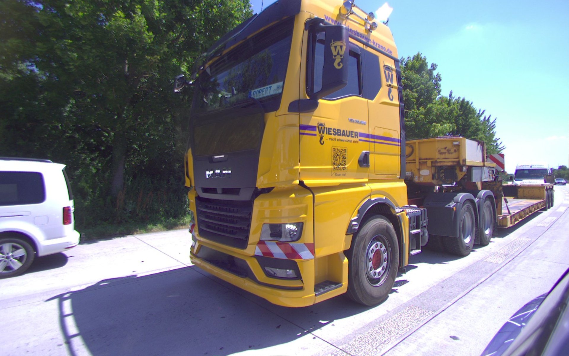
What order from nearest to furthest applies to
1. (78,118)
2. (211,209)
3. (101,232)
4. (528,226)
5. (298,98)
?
(298,98) → (211,209) → (101,232) → (528,226) → (78,118)

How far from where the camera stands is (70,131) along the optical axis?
39.0ft

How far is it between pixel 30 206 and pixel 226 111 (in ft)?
12.8

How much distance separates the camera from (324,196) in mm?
2922

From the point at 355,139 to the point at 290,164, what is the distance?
0.97 m

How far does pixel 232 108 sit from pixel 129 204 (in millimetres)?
8664

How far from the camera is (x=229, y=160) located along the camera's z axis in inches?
132

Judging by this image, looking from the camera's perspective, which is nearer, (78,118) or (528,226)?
(528,226)

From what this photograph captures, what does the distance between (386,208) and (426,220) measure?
220 centimetres

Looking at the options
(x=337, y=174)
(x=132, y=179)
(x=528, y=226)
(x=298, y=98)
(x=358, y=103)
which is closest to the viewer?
(x=298, y=98)

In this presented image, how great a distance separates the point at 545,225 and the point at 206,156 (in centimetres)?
1037

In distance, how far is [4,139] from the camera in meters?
10.3

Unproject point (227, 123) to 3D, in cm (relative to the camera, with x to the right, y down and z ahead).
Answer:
(-61, -56, 336)

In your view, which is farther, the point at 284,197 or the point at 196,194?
the point at 196,194

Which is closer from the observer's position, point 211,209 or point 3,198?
point 211,209

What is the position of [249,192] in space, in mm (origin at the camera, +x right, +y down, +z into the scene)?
(-329, 177, 3053)

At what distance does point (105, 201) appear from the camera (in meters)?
9.99

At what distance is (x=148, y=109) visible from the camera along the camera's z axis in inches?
450

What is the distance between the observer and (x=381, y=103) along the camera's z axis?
3.67m

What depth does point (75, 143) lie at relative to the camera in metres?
11.2

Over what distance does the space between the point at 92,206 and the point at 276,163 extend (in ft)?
32.0

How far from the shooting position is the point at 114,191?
10.7 meters

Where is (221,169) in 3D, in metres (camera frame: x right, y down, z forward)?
(-0.70, -0.06, 3.48)
